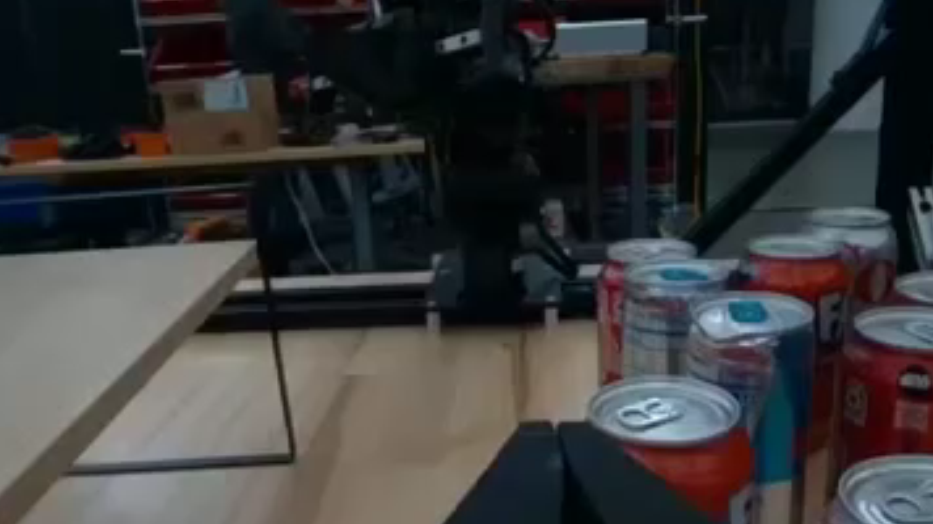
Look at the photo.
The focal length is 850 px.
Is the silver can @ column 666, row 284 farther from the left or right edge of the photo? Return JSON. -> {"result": "left"}
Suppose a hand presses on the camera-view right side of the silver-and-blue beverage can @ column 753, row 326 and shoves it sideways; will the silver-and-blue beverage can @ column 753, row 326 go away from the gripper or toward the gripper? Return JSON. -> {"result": "toward the gripper"}
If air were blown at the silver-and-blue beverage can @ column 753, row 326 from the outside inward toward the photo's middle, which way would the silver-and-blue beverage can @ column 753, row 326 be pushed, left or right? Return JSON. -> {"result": "left"}
